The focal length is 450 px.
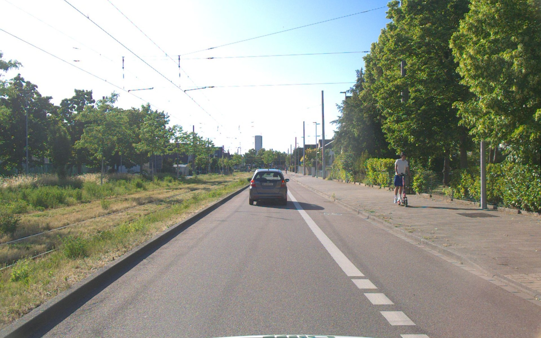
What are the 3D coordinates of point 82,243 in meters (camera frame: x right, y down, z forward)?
(-3.32, 1.28, 7.86)

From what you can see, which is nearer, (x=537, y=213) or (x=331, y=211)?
(x=537, y=213)

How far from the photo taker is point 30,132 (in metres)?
47.3

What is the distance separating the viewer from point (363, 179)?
121ft

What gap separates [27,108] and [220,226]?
43.4 metres

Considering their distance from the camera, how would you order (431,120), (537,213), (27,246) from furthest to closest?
1. (431,120)
2. (537,213)
3. (27,246)

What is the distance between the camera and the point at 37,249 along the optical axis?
897 centimetres

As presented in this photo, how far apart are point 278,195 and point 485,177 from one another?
7.84 metres

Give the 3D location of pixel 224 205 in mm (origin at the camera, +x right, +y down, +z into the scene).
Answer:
(-2027, 1512, 18330)

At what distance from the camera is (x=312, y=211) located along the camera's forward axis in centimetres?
1616

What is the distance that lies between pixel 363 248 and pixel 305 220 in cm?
479

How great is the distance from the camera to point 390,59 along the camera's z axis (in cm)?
1896

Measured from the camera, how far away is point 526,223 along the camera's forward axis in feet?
36.5

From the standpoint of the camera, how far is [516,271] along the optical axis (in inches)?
260

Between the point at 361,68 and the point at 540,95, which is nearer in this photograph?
the point at 540,95

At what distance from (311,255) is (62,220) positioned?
364 inches

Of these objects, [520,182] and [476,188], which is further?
[476,188]

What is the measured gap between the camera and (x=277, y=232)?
1088 cm

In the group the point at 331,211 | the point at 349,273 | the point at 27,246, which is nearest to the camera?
the point at 349,273

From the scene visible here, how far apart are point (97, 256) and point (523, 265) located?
6.57 metres

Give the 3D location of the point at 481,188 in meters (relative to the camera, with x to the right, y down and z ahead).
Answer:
(7.25, 0.73, 16.00)

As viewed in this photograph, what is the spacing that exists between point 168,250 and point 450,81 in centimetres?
1293

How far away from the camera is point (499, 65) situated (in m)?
10.5
